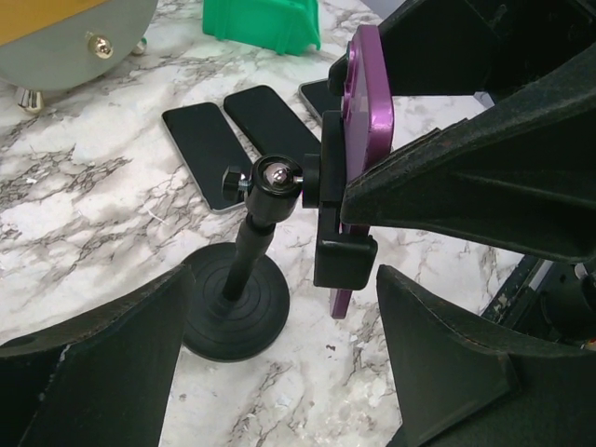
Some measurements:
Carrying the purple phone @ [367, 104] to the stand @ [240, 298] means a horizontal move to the left in the frame.
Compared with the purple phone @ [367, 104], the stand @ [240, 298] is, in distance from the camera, farther.
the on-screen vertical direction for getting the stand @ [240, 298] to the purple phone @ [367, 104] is up
